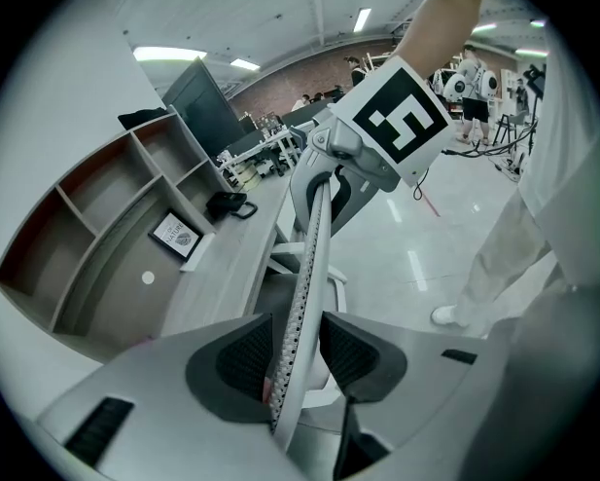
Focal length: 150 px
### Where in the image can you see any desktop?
(229, 275)

